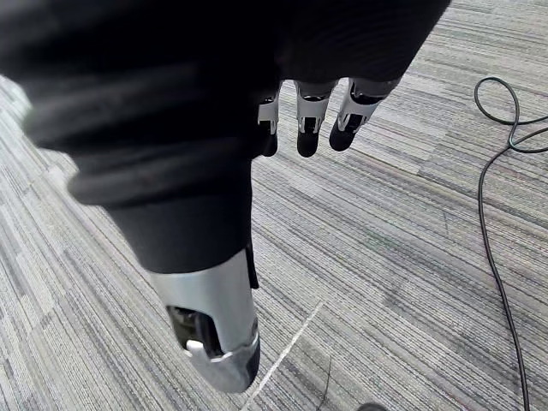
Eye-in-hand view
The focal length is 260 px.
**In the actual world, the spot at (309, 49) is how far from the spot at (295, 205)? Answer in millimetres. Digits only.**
533

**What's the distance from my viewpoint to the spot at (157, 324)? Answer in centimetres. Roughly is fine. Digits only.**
53

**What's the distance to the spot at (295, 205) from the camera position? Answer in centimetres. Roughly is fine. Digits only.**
60

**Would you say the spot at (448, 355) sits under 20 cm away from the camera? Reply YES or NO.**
NO

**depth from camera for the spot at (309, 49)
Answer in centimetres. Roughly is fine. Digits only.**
7

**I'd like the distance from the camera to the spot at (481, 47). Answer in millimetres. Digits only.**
655

